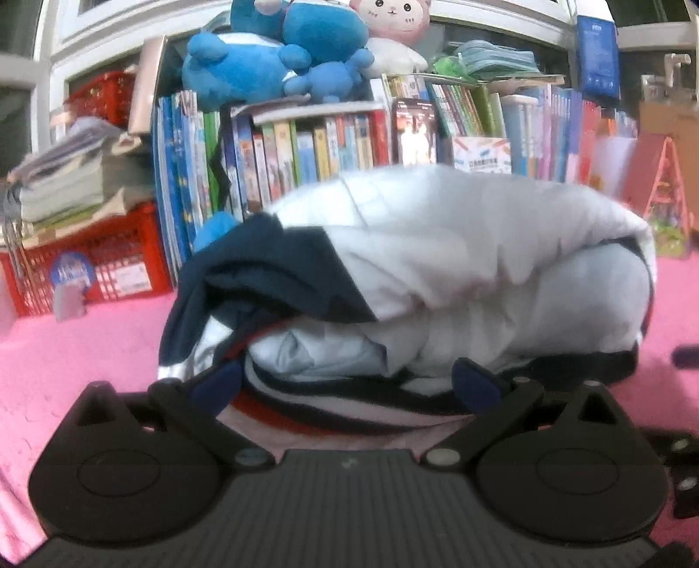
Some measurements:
Measured from the camera, pixel (168, 251) is 41.9 centimetres away.
Checking pixel (256, 553) against pixel (274, 358), the farther from the camera turns out to be pixel (274, 358).
Straight-line distance, pixel (256, 553) to pixel (274, 358): 11.6 centimetres.
Pixel (371, 358) has a depth from the camera of 16.0 centimetres.
Pixel (262, 86) has a depth from the camera of 40.2 centimetres.
